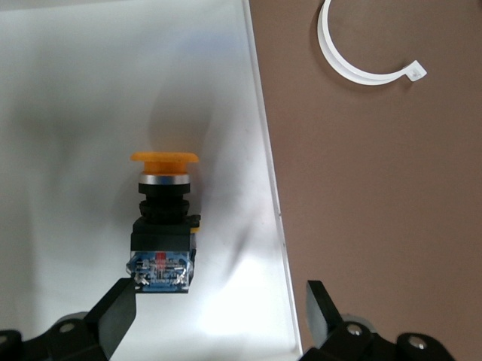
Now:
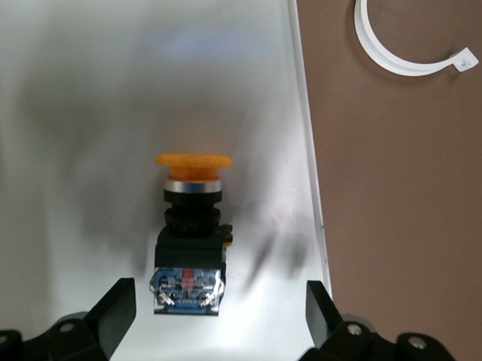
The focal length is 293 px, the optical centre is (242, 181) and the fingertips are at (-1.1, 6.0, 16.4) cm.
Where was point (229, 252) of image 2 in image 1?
[199, 239]
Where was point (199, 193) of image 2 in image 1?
[169, 185]
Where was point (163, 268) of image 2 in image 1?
[138, 252]
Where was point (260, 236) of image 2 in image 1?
[227, 225]
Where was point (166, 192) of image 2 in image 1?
[140, 185]
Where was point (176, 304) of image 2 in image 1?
[150, 283]
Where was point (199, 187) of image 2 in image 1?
[169, 179]
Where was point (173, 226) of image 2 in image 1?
[147, 214]
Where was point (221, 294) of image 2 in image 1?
[191, 275]
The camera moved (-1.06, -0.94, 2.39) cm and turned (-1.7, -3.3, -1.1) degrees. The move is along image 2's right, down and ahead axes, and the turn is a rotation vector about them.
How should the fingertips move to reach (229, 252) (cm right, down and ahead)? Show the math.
Same point in image 1: (199, 239)
Lens distortion: small
With the camera's turn undone = (199, 239) rotated by (1.7, 3.3, 1.1) degrees = (215, 229)
Disparity in y = 229 - 252 = -23 px
Pixels from centre = 229 - 181 = 48 px
Depth = (focal length * move down - pixels from centre * move ahead) / disparity = (293 * (-0.94) - 48 * 2.39) / (-23) = (-275.42 - 114.72) / (-23) = -390.14 / (-23) = 17.0 cm
Right of the camera = (x - centre x) * depth / focal length = (229 - 242) * 17.0 / 293 = -0.8 cm
Down from the camera = (y - centre y) * depth / focal length = (252 - 181) * 17.0 / 293 = 4.1 cm
From the fingertips = (right, down, depth) - fingertips = (-0.8, 4.1, 17.0) - (-1.1, 6.0, 16.4) = (0.3, -1.9, 0.6) cm
Is that point where the fingertips would close? maybe
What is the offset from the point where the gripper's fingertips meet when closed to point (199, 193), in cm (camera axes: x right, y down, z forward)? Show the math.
Same point in image 1: (169, 185)
Lens distortion: small
With the camera's turn undone = (169, 185) rotated by (1.7, 3.3, 1.1) degrees = (187, 175)
Disparity in y = 175 - 193 = -18 px
Pixels from centre = 175 - 181 = -6 px
Depth = (focal length * move down - pixels from centre * move ahead) / disparity = (293 * (-0.94) - (-6) * 2.39) / (-18) = (-275.42 - (-14.34)) / (-18) = -261.08 / (-18) = 14.5 cm
Right of the camera = (x - centre x) * depth / focal length = (199 - 242) * 14.5 / 293 = -2.1 cm
Down from the camera = (y - centre y) * depth / focal length = (193 - 181) * 14.5 / 293 = 0.6 cm
From the fingertips = (right, down, depth) - fingertips = (-2.1, 0.6, 14.5) - (-1.1, 6.0, 16.4) = (-1.0, -5.4, -1.9) cm
Is that point where the fingertips would close? no
